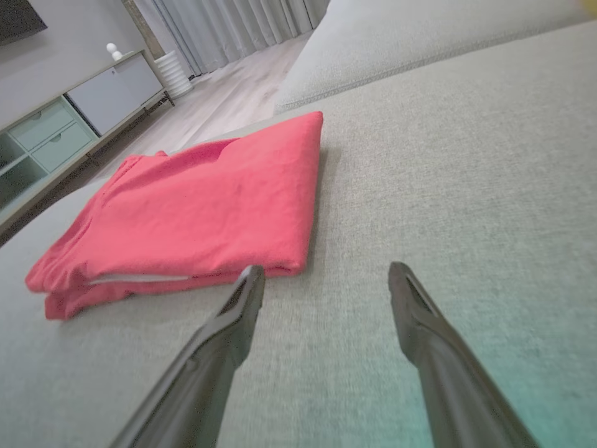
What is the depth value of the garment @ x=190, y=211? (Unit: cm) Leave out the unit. 20.6
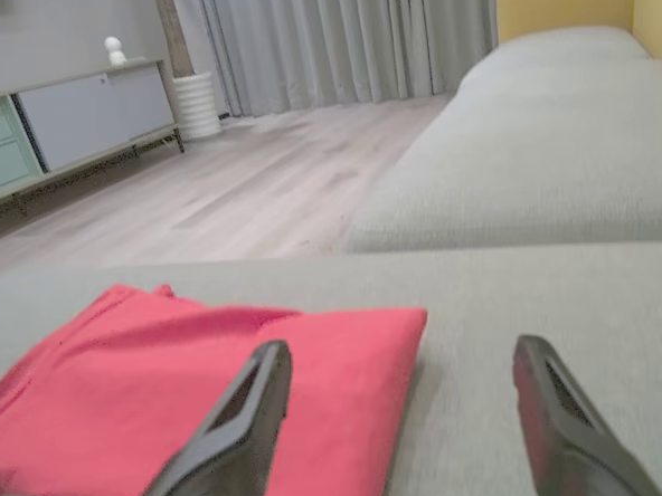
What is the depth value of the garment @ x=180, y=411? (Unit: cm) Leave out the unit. 24.1
